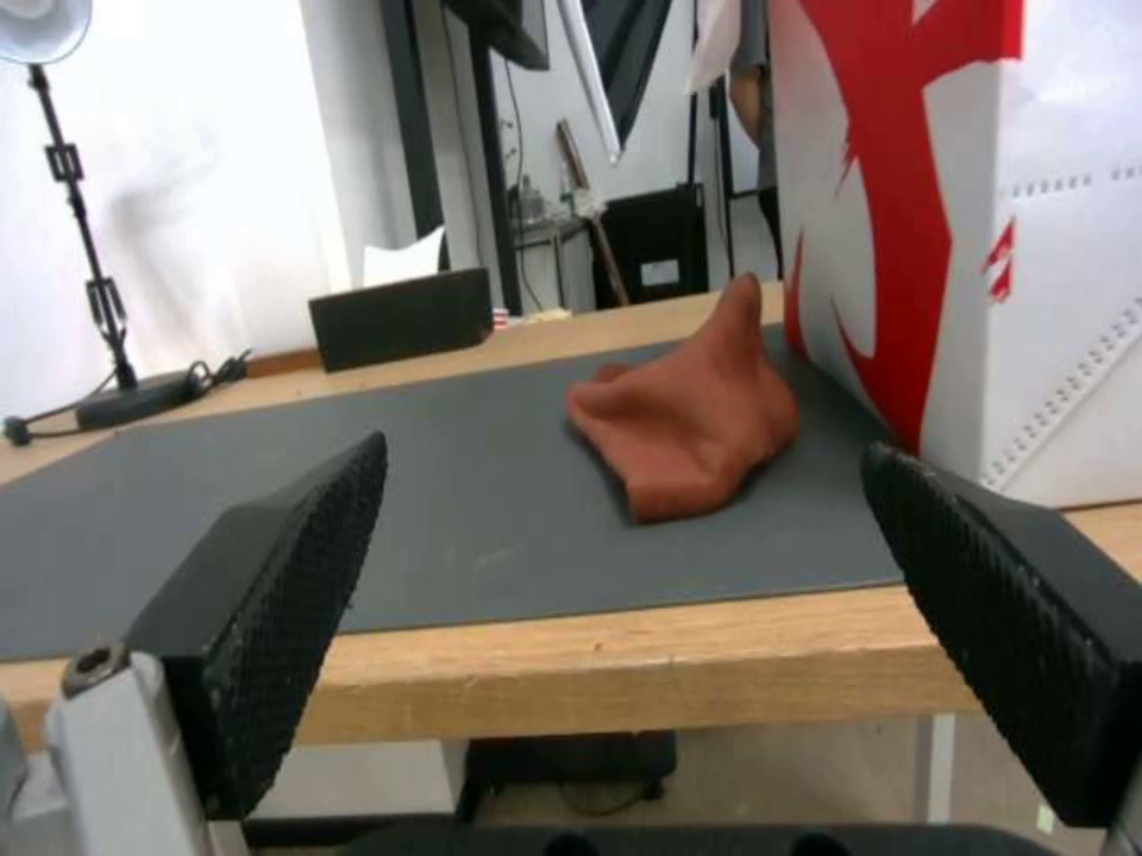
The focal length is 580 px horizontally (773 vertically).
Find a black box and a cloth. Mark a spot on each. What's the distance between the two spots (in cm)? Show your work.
Black box: at (438, 313), depth ≈ 78.5 cm
Cloth: at (684, 423), depth ≈ 30.7 cm
Offset in the image plane ≈ 26.4 cm
Depth offset = 78.5 - 30.7 = 47.8 cm
Straight-line distance = √(offset in the image plane² + depth offset²) = √(26.4² + 47.8²) = 54.6 cm
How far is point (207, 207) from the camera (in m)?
0.91
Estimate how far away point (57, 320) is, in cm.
99.2
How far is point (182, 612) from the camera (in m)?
0.07
